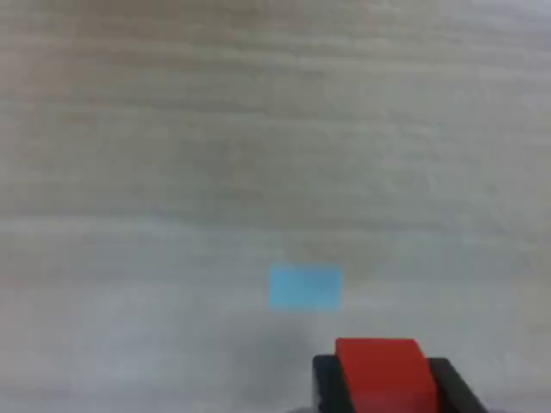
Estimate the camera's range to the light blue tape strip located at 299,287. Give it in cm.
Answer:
Approximately 19.8 centimeters.
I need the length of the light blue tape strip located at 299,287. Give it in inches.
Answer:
I'd say 1.1 inches.
